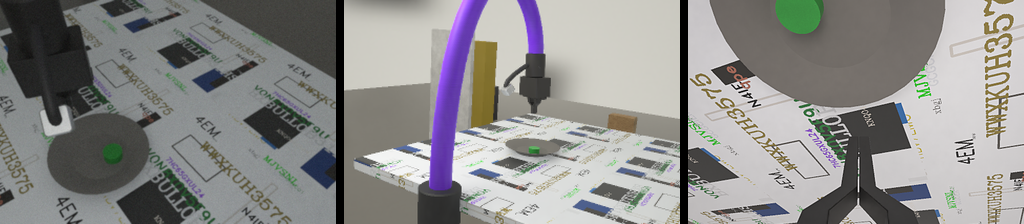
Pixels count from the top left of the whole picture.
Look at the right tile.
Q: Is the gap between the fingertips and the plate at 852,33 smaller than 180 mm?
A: Yes.
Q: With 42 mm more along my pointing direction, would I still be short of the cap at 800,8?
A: Yes.
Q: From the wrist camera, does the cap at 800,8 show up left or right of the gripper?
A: I'm going with left.
